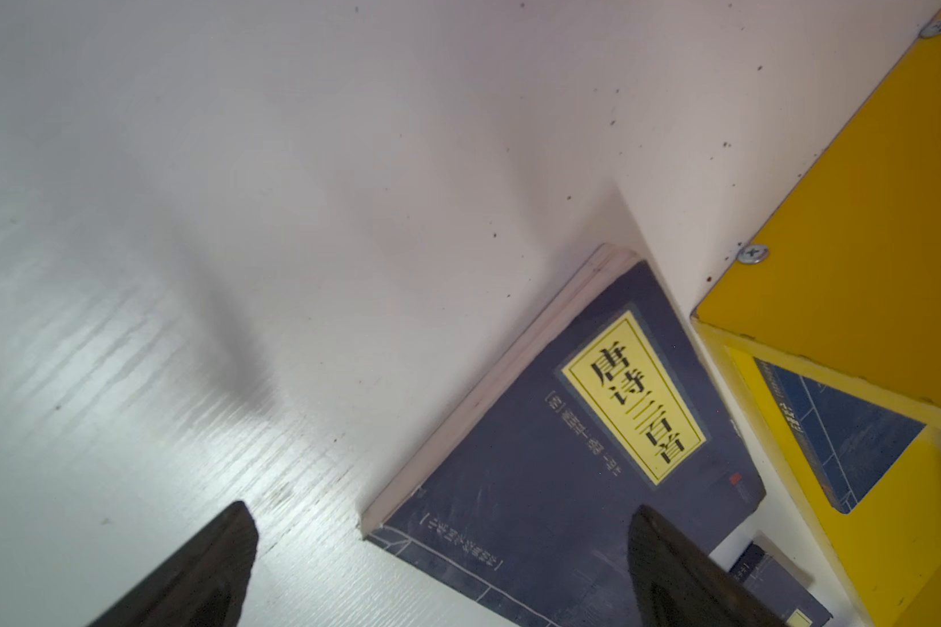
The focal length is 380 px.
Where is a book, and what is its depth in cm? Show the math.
Position in the image: (592, 427)
Edge pixels: (475, 601), (697, 355)
Apparent span = √((697 - 475)² + (601 - 355)²) = 331 px
Actual span ≈ 13.7 cm
Distance = focal length · actual span / apparent span = 380 · 13.7 / 331 = 15.7 cm
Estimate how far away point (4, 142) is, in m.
0.084
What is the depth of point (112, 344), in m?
0.100
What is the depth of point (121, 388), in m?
0.104
